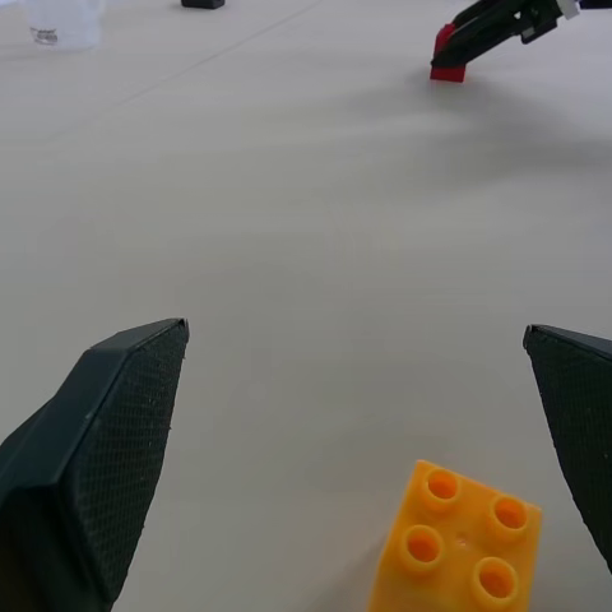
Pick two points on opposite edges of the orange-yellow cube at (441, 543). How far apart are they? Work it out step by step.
True size ≈ 3.7 cm
Edge pixels: (388, 535), (536, 558)
Apparent size = √((536 − 388)² + (558 − 535)²) = 150 px
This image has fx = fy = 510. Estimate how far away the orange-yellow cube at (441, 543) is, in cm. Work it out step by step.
Distance from the camera = focal length × true size ÷ apparent size = 510 × 3.7 ÷ 150 = 12.6 cm
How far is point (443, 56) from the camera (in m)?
0.433
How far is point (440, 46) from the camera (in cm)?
43.7
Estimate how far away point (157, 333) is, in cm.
8.8
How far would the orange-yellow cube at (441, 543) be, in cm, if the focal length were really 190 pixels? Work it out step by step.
Distance from the camera = focal length × true size ÷ apparent size = 190 × 3.7 ÷ 150 = 4.7 cm
